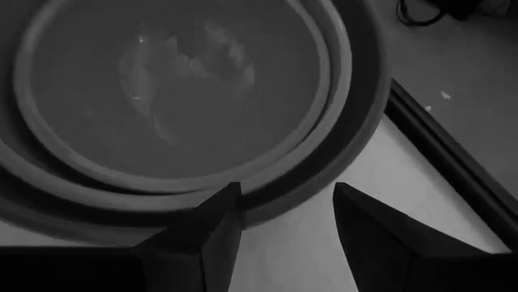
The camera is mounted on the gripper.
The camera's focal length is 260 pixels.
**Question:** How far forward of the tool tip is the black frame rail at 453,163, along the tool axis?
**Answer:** 13.0cm

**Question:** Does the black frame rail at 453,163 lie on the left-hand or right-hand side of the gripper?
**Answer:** right

